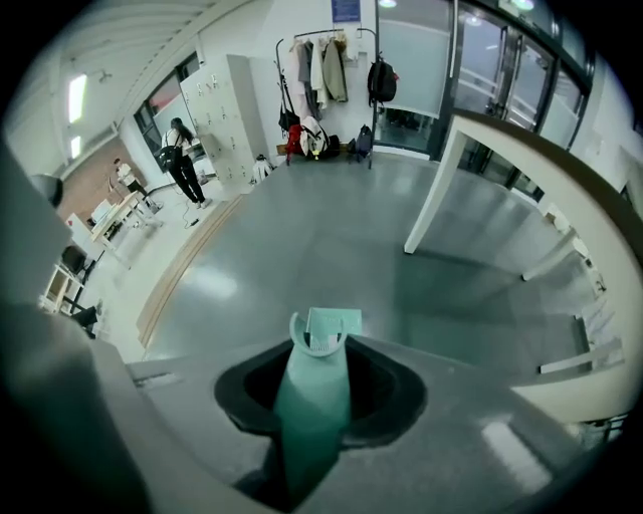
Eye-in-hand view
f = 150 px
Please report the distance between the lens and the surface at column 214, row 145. approx. 159.5 cm
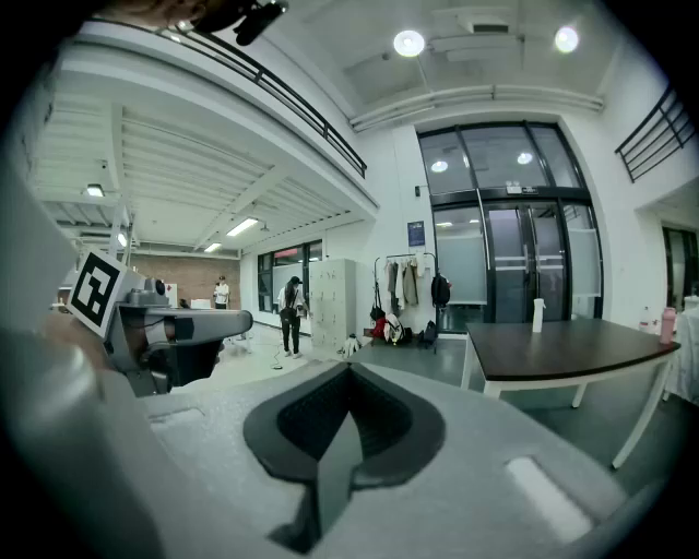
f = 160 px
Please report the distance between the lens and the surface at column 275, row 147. approx. 123.2 cm
